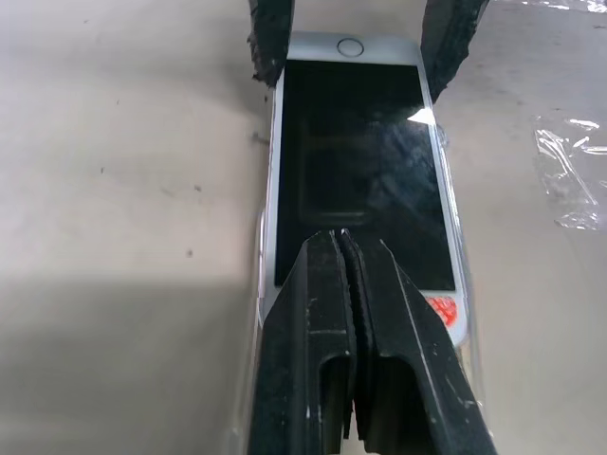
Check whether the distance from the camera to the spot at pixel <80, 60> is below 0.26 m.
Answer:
Yes
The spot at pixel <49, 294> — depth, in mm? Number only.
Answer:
109
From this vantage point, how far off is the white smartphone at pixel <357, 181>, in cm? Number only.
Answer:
11.6
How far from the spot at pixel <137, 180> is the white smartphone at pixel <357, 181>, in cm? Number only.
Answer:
7.3
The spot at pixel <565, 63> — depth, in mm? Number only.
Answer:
166
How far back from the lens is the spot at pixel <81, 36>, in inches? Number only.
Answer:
6.2
